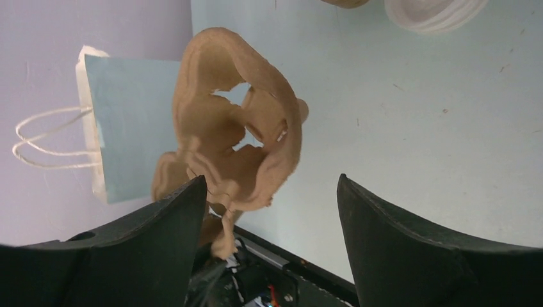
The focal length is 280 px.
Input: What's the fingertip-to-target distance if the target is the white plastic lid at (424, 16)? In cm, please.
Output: 23.1 centimeters.
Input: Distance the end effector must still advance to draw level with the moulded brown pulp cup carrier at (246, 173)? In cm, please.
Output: 3.7 centimeters.
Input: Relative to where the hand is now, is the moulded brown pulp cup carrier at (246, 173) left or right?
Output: Left.
